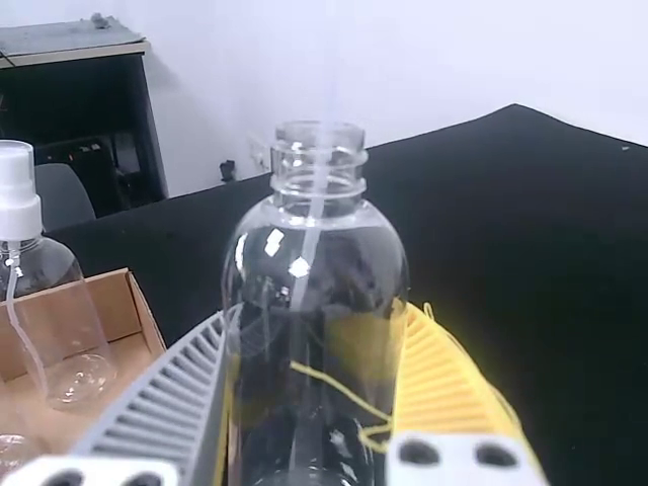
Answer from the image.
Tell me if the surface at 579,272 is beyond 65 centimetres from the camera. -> No
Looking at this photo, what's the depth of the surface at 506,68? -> 70.8 centimetres
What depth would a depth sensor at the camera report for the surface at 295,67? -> 118.6 centimetres
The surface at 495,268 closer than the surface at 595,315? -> No
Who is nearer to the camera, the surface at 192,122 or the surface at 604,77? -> The surface at 604,77
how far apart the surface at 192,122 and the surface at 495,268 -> 141.3 centimetres
